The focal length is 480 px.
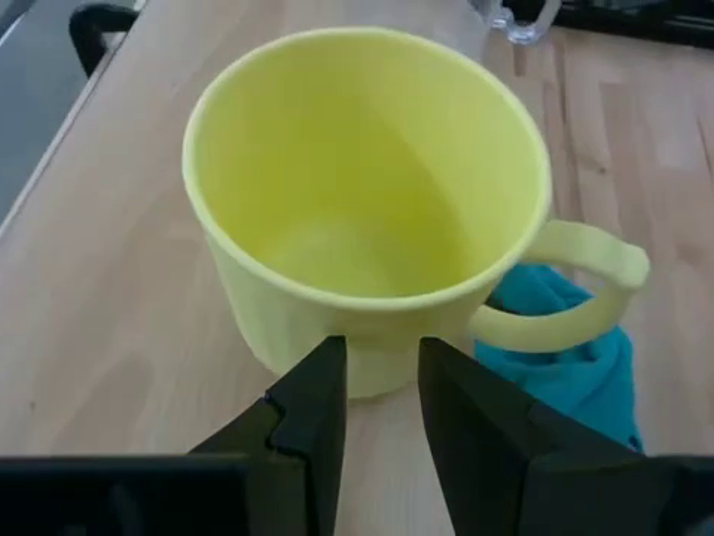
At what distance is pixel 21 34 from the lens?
1.691 meters

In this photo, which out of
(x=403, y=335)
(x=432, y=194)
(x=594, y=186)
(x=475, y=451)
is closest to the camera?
(x=475, y=451)

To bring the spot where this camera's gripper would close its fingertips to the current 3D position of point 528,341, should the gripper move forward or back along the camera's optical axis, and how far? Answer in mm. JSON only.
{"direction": "forward", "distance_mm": 36}

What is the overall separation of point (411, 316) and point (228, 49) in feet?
0.728

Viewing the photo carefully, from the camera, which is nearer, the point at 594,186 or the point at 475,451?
the point at 475,451

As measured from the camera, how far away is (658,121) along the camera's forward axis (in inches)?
18.77

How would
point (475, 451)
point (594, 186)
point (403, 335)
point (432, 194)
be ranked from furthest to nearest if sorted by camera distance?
point (594, 186) > point (432, 194) > point (403, 335) > point (475, 451)

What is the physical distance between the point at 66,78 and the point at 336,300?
191.1 centimetres

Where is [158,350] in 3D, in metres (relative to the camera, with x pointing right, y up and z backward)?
(-0.074, -0.031, -0.175)

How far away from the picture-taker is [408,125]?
14.8 cm

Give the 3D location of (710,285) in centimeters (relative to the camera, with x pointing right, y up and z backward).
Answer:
(28.0, -1.4, -38.9)

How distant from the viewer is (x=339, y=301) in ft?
0.309

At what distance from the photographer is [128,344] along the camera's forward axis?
0.175 metres

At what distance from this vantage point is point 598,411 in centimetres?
28.7

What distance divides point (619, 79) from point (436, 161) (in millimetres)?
459

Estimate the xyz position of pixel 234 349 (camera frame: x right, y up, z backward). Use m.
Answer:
(-0.046, -0.030, -0.178)

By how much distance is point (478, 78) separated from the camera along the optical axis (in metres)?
0.127

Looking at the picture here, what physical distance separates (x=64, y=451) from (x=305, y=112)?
0.445ft

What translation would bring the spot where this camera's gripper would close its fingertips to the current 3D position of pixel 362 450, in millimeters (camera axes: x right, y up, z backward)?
(-5, -42, -56)

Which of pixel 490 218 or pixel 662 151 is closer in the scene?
pixel 490 218

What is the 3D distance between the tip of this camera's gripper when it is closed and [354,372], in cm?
2.1

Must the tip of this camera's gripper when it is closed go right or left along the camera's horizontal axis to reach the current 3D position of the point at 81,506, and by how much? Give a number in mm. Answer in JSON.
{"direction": "left", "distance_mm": 27}

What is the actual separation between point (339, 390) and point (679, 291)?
15.51 inches

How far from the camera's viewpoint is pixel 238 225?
0.143 m

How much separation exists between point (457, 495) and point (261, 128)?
0.105m

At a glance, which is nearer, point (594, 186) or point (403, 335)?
point (403, 335)

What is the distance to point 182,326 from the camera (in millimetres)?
181
